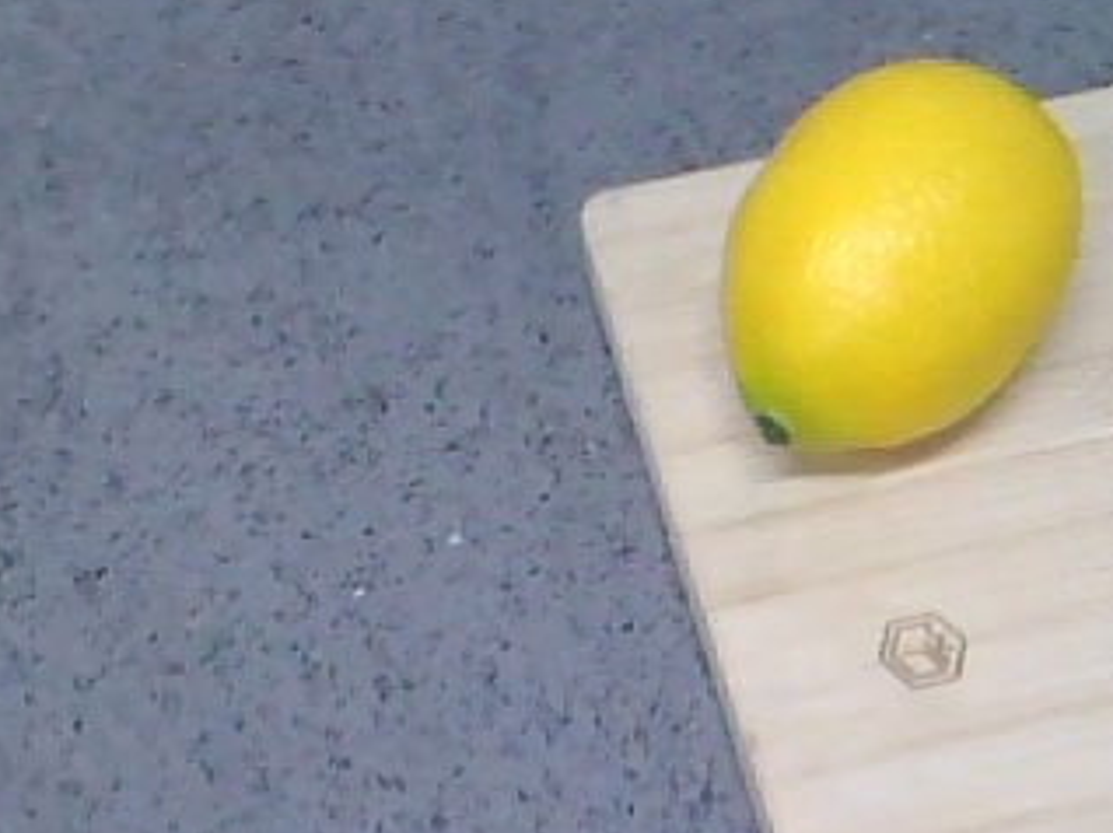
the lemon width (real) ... 6.8 cm.
